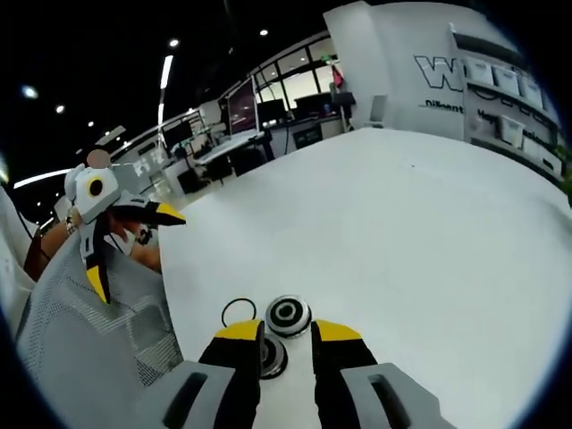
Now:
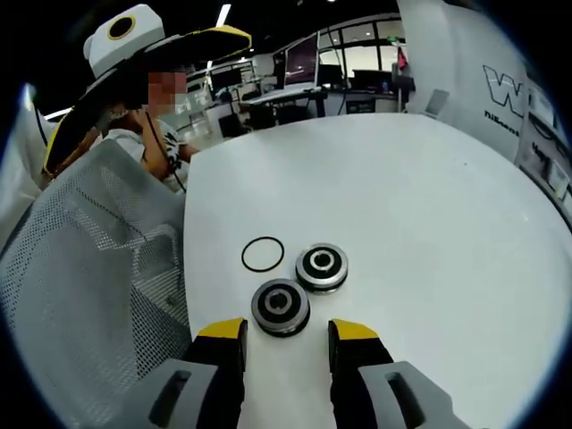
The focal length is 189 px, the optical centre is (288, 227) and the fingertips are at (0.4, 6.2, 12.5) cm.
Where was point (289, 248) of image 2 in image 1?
[259, 305]
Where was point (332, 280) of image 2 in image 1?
[298, 324]
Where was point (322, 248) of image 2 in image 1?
[284, 301]
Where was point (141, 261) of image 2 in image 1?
[135, 333]
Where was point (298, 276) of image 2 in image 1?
[269, 328]
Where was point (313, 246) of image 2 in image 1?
[276, 300]
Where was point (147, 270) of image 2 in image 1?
[142, 341]
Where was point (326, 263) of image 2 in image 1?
[289, 312]
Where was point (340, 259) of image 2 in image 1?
[300, 306]
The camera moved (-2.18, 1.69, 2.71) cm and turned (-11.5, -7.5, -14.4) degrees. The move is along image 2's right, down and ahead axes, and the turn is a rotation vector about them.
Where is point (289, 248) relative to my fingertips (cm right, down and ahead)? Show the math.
Match in image 1: (259, 305)
Lens distortion: too large to triangulate
Estimated depth ≈ 18.6 cm
Right of the camera = (x − centre x) × depth / focal length = (289 − 288) × 18.6 / 189 = 0.1 cm
Down from the camera = (y − centre y) × depth / focal length = (248 − 227) × 18.6 / 189 = 2.1 cm
Offset = (right, down, depth) − fingertips = (0.1, 2.1, 18.6) − (0.4, 6.2, 12.5) = (-0.3, -4.1, 6.1) cm
Between the fingers? no
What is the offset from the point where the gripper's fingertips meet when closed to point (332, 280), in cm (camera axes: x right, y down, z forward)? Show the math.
Match in image 1: (298, 324)
Lens distortion: too large to triangulate
Estimated depth ≈ 13.5 cm
Right of the camera ≈ 3.3 cm
Down from the camera ≈ 4.0 cm
Offset = (right, down, depth) − fingertips = (3.3, 4.0, 13.5) − (0.4, 6.2, 12.5) = (2.9, -2.2, 1.0) cm
Between the fingers? no
